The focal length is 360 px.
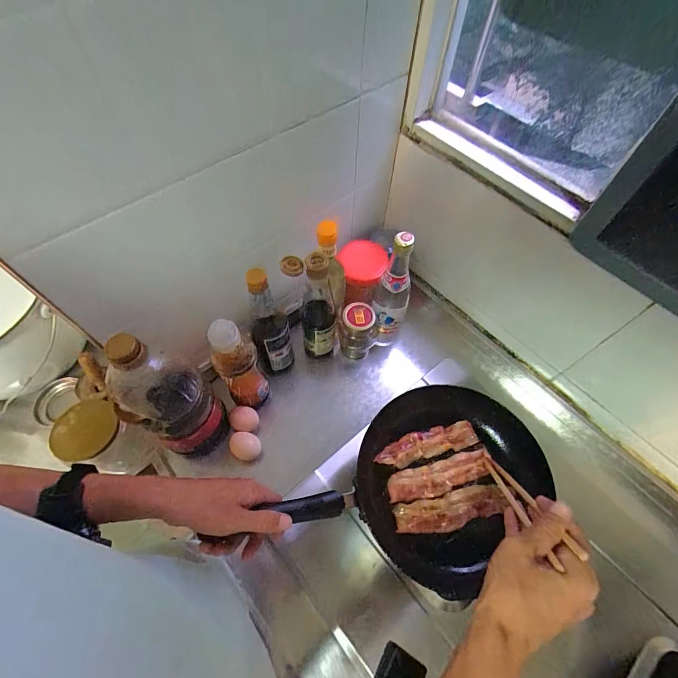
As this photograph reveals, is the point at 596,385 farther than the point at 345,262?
No

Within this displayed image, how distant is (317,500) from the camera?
1.483 feet

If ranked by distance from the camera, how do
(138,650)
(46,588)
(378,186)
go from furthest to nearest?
(378,186), (138,650), (46,588)

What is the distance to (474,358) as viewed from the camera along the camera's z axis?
727 mm

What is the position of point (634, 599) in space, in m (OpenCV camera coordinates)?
(0.522, 0.461, 0.629)

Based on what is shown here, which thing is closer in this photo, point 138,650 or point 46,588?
point 46,588

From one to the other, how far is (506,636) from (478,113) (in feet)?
2.337

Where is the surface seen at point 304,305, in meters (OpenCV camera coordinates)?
(-0.062, -0.059, 0.637)

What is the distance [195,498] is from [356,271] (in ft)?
1.719

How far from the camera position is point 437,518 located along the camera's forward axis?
49.9cm

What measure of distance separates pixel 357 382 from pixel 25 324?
56.2 cm

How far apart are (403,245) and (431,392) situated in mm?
221

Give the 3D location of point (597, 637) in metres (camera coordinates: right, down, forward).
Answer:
(0.450, 0.518, 0.618)

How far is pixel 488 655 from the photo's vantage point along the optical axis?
10.02 inches

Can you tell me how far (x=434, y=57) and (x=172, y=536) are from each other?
0.722m

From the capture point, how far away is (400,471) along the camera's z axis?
1.718 ft

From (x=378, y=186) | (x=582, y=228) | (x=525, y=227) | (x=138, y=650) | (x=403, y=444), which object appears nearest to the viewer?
(x=138, y=650)

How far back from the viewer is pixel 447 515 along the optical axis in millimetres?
502

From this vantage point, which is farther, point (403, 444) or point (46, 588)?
point (403, 444)

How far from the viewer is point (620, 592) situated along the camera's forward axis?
2.097ft

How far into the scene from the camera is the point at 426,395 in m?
0.530

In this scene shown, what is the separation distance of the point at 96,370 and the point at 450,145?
26.36 inches

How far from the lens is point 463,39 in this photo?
20.19 inches
